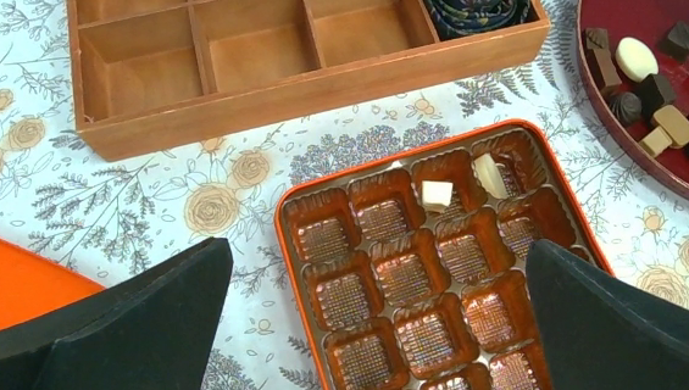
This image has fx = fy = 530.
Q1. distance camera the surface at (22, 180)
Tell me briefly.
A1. Roughly 15.8 inches from the viewpoint.

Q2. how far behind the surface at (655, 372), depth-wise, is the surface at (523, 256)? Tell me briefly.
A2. Something like 10.9 inches.

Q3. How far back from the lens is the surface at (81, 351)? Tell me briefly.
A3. Close to 3.2 inches.

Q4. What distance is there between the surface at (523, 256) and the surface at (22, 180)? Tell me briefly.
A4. Somewhere around 14.4 inches.

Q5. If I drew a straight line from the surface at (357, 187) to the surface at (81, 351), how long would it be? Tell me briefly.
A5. Approximately 10.7 inches.

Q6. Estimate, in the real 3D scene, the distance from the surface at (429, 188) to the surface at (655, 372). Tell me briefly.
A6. Straight line: 10.7 inches.

